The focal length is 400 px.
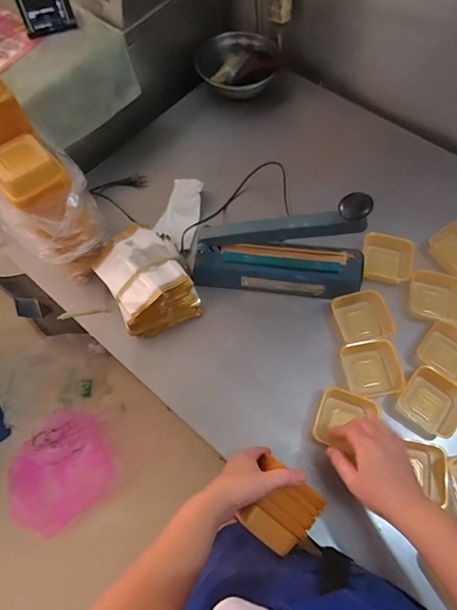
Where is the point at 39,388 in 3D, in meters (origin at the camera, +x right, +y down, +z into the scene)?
(-0.666, 0.295, 1.402)

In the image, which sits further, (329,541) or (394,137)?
(394,137)

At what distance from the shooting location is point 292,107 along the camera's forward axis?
38.02 inches

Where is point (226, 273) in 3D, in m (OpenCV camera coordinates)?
(-0.004, -0.056, 0.709)

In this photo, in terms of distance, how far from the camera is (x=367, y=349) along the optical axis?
0.669m

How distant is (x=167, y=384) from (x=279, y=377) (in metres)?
0.195

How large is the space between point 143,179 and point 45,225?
0.322 meters

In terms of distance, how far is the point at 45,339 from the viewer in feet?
4.708

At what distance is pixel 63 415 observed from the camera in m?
1.360

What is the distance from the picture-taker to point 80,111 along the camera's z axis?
32.48 inches

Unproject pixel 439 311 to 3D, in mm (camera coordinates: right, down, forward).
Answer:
(375, 11, 706)

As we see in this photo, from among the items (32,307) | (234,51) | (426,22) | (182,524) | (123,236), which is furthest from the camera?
(32,307)

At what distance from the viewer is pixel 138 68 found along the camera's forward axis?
88.3cm

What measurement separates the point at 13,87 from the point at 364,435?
0.827 m

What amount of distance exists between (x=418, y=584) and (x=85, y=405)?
46.54 inches

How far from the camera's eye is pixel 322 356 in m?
0.702

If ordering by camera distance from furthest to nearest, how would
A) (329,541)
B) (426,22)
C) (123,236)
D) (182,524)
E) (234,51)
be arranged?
(234,51)
(426,22)
(123,236)
(329,541)
(182,524)

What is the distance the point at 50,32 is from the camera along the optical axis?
805 mm

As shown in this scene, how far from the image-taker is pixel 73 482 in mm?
1284

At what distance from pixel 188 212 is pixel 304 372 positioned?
38.2cm

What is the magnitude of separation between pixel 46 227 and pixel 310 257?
41.7cm

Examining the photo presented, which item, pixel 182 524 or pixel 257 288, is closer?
pixel 182 524

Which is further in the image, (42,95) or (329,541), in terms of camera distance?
(42,95)
